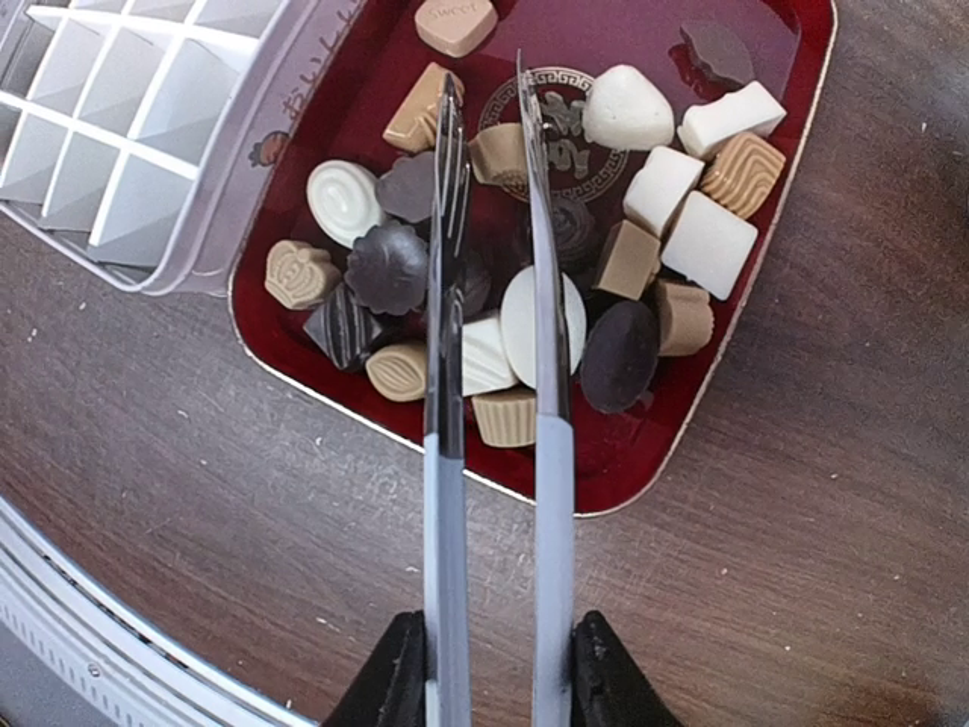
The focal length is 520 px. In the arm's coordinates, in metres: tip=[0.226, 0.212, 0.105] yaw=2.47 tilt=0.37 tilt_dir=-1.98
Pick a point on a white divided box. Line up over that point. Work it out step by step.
White divided box: at (118, 90)
Going straight down, the gripper lands at: (521, 509)
Error right in the picture ≈ -0.159 m
Error up in the picture ≈ 0.165 m
Picture right, in the arm's axes = (cos(yaw), sin(yaw)) = (cos(2.47), sin(2.47)) = (-0.783, 0.622)
Picture up, in the arm's axes = (-sin(yaw), cos(yaw)) = (-0.622, -0.783)
Move = error right · picture right + error up · picture up = -0.159 · (-0.783, 0.622) + 0.165 · (-0.622, -0.783) = (0.022, -0.228) m
Goal = tip + move = (0.226, 0.212) + (0.022, -0.228) = (0.248, -0.016) m
Distance to move = √(0.022² + (-0.228)²) = 0.229 m
Lined up to begin with (within 0.02 m)? 0.229 ≥ 0.02, so no
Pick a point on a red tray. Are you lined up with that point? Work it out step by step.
Red tray: at (624, 450)
Going straight down, the gripper lands at: (521, 509)
Error right in the picture ≈ 0.037 m
Error up in the picture ≈ 0.016 m
Picture right, in the arm's axes = (cos(yaw), sin(yaw)) = (cos(2.47), sin(2.47)) = (-0.783, 0.622)
Picture up, in the arm's axes = (-sin(yaw), cos(yaw)) = (-0.622, -0.783)
Move = error right · picture right + error up · picture up = 0.037 · (-0.783, 0.622) + 0.016 · (-0.622, -0.783) = (-0.039, 0.010) m
Goal = tip + move = (0.226, 0.212) + (-0.039, 0.010) = (0.187, 0.222) m
Distance to move = √((-0.039)² + 0.010²) = 0.040 m
Lined up (within 0.02 m)? 0.040 ≥ 0.02, so no
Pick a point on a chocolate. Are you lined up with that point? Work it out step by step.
Chocolate: at (621, 359)
Going straight down, the gripper lands at: (521, 509)
Error right in the picture ≈ 0.033 m
Error up in the picture ≈ 0.050 m
Picture right, in the arm's axes = (cos(yaw), sin(yaw)) = (cos(2.47), sin(2.47)) = (-0.783, 0.622)
Picture up, in the arm's axes = (-sin(yaw), cos(yaw)) = (-0.622, -0.783)
Move = error right · picture right + error up · picture up = 0.033 · (-0.783, 0.622) + 0.050 · (-0.622, -0.783) = (-0.057, -0.019) m
Goal = tip + move = (0.226, 0.212) + (-0.057, -0.019) = (0.169, 0.193) m
Distance to move = √((-0.057)² + (-0.019)²) = 0.060 m
Lined up (within 0.02 m)? 0.060 ≥ 0.02, so no
